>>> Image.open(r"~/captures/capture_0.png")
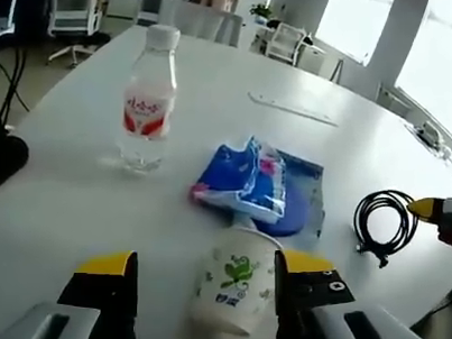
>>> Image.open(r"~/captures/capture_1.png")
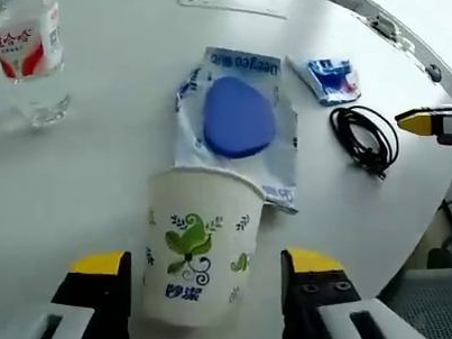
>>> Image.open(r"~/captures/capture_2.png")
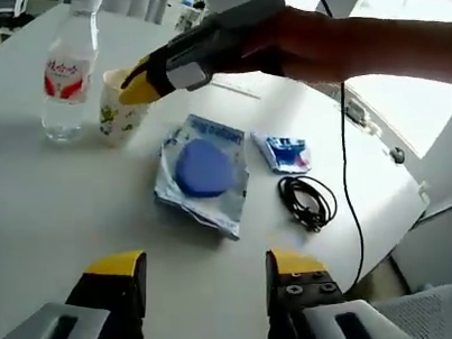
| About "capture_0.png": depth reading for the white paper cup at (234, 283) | 0.162 metres |
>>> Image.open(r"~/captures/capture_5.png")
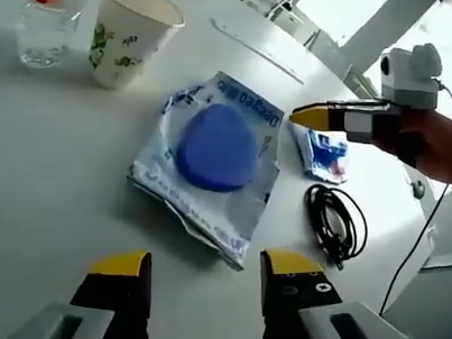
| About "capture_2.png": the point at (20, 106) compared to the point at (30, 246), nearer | the point at (30, 246) |
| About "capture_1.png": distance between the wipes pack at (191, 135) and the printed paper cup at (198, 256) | 0.120 metres |
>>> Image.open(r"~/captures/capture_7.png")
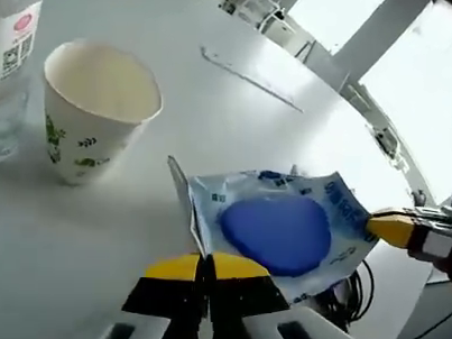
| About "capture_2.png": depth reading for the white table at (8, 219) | 0.138 metres |
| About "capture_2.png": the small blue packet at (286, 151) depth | 0.462 metres |
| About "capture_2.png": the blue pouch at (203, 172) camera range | 0.306 metres |
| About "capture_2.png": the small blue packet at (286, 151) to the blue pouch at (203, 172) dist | 0.220 metres |
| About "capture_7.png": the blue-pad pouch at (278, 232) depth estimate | 0.185 metres |
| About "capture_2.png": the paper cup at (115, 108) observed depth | 0.233 metres |
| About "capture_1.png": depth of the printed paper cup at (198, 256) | 0.104 metres |
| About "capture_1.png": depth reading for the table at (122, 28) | 0.293 metres |
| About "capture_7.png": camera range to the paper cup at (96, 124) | 0.097 metres |
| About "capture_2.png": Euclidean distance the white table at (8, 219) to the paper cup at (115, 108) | 0.164 metres |
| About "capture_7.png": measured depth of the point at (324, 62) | 1.413 metres |
